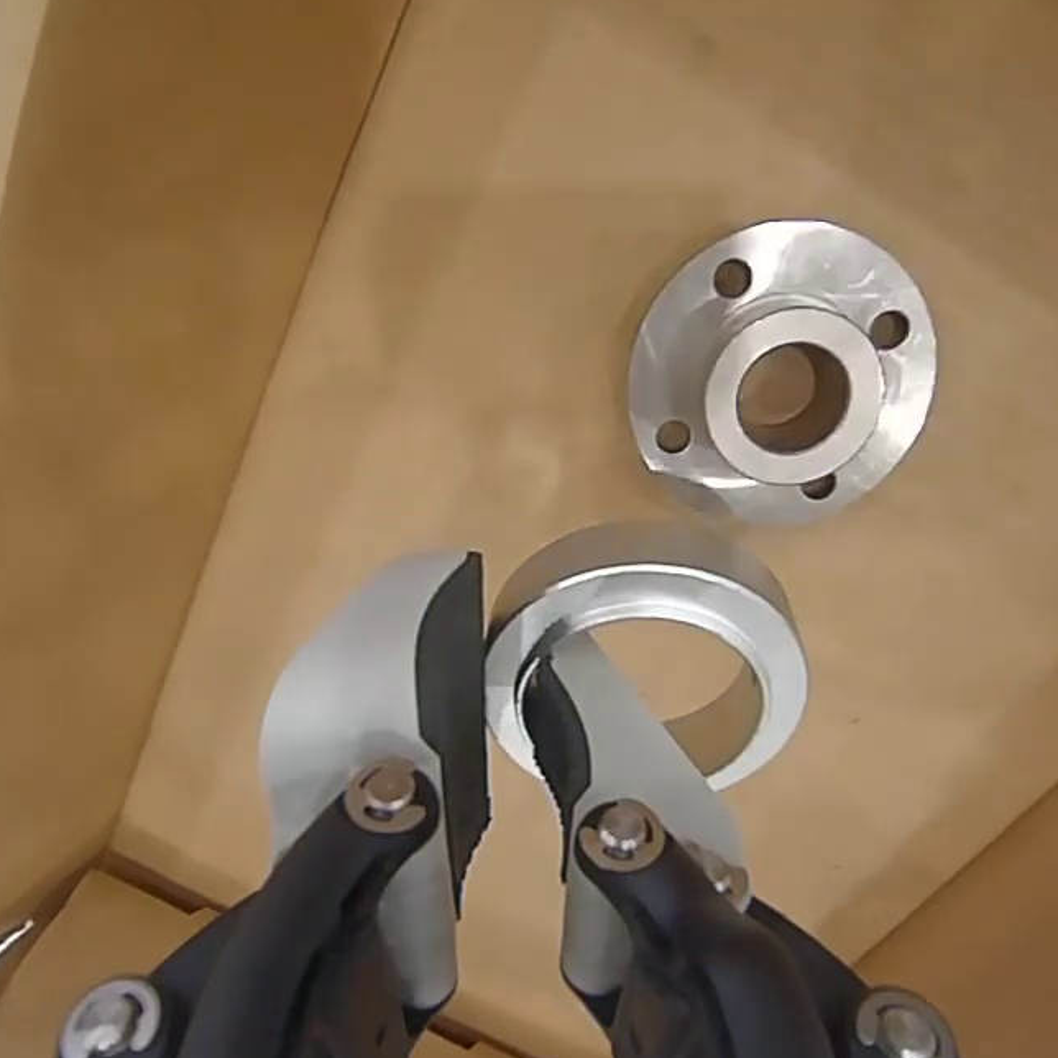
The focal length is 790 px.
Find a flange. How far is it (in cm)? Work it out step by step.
Location: (666, 355)
Edges: (657, 293), (910, 446)
Size in the image = √((910 - 657)² + (446 - 293)²) = 296 px
Actual size ≈ 5.5 cm
Depth = focal length × actual size / size in the image = 790 × 5.5 / 296 = 14.7 cm
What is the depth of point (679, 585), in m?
0.109
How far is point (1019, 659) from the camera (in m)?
0.168
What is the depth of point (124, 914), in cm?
22.7
